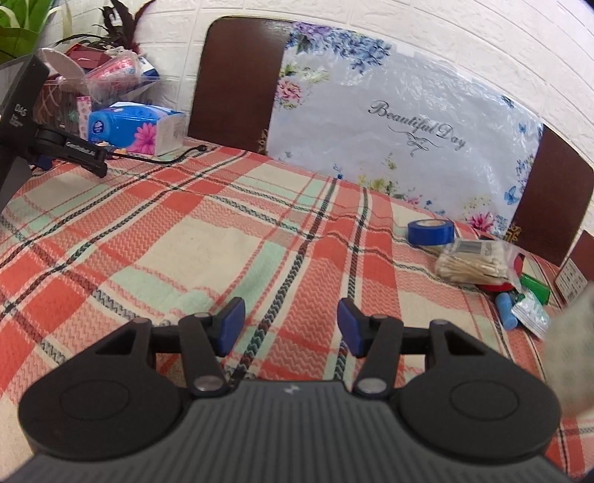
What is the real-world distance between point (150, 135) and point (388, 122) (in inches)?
13.18

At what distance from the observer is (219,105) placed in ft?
1.404

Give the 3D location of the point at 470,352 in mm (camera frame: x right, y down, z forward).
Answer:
(56, 35, 67)

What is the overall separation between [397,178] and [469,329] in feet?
0.936

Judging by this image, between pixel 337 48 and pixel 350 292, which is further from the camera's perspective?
pixel 337 48

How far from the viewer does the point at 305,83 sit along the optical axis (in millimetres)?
374

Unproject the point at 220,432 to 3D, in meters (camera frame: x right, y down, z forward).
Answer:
(-0.014, 0.039, 0.045)

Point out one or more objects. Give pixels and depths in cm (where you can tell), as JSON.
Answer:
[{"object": "tissue pack", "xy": [137, 130], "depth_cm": 30.0}, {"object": "blue tape roll", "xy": [431, 232], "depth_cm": 25.4}, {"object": "black stand", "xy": [22, 123]}, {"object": "floral plastic sheet", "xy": [401, 123], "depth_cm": 36.5}]

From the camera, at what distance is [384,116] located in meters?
0.367

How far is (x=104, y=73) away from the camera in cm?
30.9

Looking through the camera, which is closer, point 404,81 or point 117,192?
point 117,192

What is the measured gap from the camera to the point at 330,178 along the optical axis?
0.402 meters

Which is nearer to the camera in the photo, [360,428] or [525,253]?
[360,428]

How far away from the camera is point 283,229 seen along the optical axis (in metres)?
0.241

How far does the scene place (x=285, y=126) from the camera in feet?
1.360

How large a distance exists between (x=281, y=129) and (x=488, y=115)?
34.0cm

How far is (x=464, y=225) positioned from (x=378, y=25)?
1.129 ft

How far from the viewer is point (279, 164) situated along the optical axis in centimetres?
40.5
